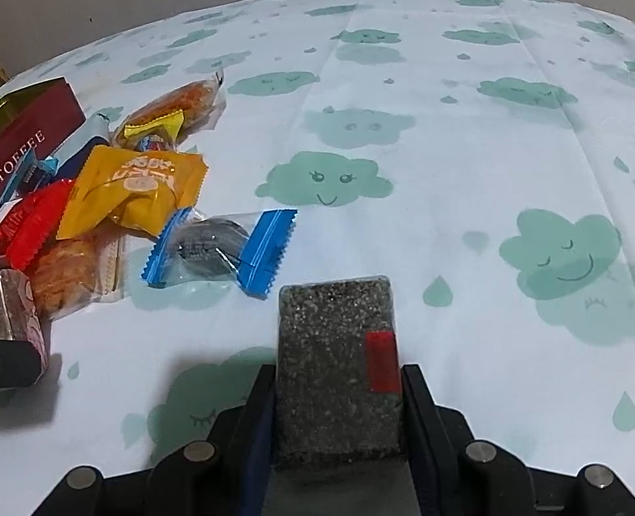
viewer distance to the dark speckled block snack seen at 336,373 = 0.106 m
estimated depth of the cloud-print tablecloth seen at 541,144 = 0.198 m
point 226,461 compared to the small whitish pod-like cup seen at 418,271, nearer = not in this picture
